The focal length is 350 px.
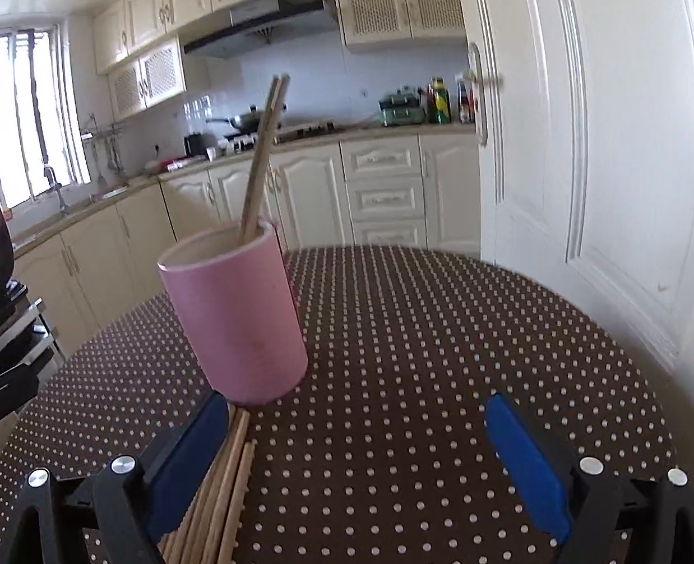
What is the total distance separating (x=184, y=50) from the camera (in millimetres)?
1574

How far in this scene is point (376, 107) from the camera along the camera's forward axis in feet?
6.55

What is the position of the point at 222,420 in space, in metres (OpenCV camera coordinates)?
(-0.041, 0.045, 0.103)

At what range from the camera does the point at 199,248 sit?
23.7 cm

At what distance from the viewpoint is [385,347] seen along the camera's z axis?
0.850 ft

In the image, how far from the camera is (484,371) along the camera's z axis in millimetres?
218

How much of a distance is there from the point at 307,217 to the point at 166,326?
160.0 cm

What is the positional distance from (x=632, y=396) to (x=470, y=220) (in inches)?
66.22

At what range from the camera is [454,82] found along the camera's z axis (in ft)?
5.38

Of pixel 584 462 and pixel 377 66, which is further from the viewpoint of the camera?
pixel 377 66

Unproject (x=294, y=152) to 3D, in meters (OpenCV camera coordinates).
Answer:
(-0.278, -0.679, 1.720)

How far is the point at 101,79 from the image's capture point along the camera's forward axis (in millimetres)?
1769

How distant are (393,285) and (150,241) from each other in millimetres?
1954

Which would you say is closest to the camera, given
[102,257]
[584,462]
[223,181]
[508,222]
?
[584,462]

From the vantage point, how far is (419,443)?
17.7cm

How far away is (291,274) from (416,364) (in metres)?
0.21

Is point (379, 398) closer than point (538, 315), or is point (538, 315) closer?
point (379, 398)

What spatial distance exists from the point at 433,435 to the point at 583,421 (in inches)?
3.75

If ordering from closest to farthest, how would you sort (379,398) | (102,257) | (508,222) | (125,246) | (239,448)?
(239,448), (379,398), (508,222), (102,257), (125,246)

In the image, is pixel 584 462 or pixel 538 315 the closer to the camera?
pixel 584 462

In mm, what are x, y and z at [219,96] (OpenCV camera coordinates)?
(-901, -1315, 2084)

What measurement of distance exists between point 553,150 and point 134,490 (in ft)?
1.83

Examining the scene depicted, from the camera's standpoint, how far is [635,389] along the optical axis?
0.17 m
